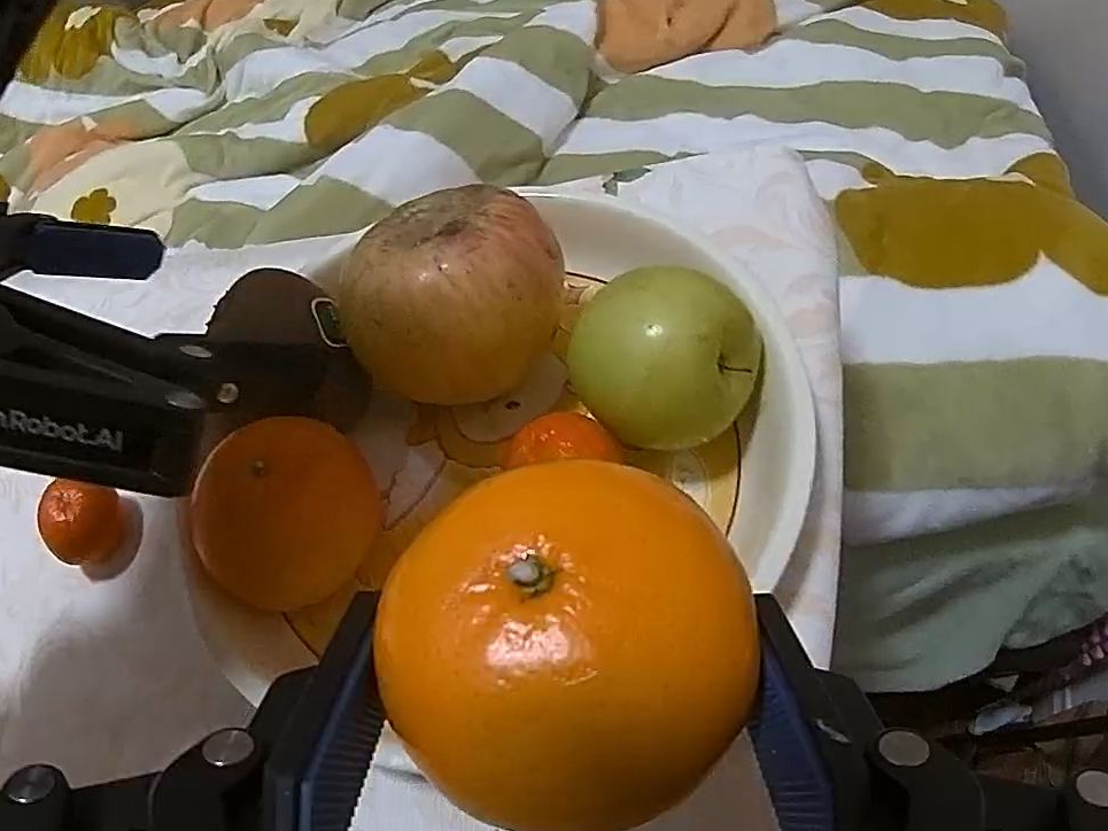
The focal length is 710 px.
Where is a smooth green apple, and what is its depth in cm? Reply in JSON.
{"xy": [663, 356], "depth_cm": 18.5}
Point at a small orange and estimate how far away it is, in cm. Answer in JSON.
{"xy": [286, 511], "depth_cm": 17.9}
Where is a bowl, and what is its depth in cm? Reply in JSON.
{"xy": [752, 480], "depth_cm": 20.0}
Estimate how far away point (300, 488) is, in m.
0.182
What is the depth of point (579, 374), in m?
0.203
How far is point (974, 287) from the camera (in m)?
0.357
